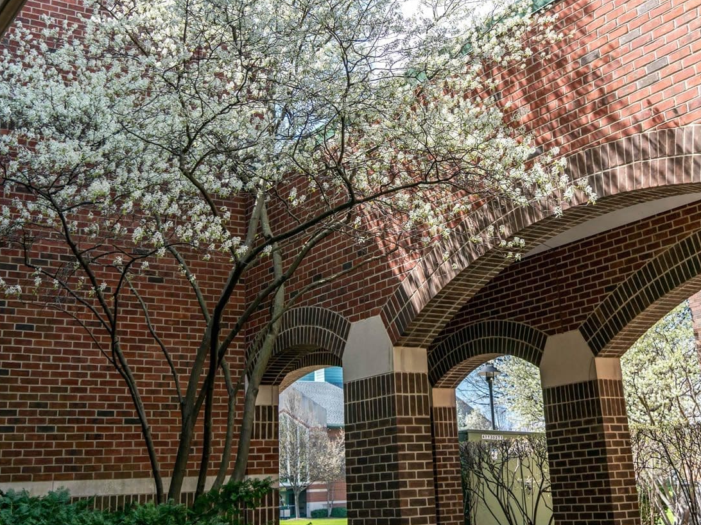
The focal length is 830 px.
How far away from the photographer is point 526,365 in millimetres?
20216

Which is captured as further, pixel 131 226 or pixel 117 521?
pixel 131 226

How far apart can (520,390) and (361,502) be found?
12.9 meters

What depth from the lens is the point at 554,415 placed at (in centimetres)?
929

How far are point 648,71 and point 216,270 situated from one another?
19.6 feet

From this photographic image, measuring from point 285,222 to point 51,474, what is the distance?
3815 mm

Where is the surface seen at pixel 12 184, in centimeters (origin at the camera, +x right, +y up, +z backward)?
(-324, 75, -814)

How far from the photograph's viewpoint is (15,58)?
882cm

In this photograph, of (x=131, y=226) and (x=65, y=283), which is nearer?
(x=65, y=283)

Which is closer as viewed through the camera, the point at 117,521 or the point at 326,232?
the point at 117,521

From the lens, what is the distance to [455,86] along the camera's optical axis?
7.36m

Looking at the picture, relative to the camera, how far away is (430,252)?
26.1 ft

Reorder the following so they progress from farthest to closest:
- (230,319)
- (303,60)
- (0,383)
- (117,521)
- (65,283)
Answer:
(230,319)
(0,383)
(65,283)
(303,60)
(117,521)

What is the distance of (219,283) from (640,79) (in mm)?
5888

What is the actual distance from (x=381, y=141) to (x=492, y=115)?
101 centimetres

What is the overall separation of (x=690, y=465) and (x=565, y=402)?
1748 mm

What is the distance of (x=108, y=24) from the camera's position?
7102 mm

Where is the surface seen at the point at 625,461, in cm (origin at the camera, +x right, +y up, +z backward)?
(293, -213, -871)

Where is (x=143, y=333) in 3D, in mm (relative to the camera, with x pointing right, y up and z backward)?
(-2425, -829, -9869)

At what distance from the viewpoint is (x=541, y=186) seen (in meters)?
6.54

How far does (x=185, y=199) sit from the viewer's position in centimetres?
797

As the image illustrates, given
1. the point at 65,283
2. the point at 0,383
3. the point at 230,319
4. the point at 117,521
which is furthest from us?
the point at 230,319

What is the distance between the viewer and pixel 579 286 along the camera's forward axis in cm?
918
